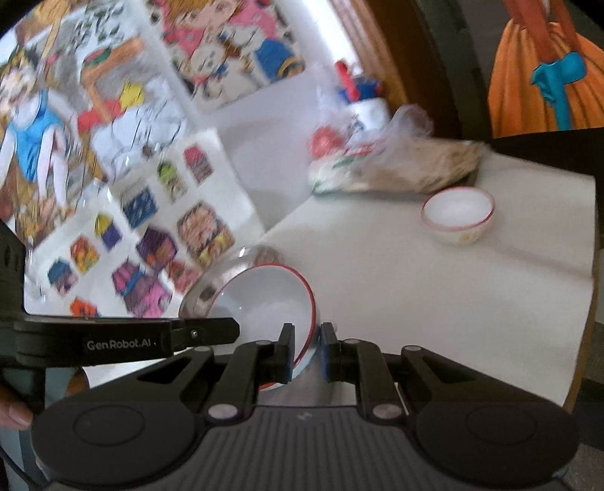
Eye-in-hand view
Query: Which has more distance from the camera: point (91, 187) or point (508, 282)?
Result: point (91, 187)
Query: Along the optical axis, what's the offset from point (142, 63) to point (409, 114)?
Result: about 108mm
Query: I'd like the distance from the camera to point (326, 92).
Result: about 467mm
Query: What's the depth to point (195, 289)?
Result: about 407mm
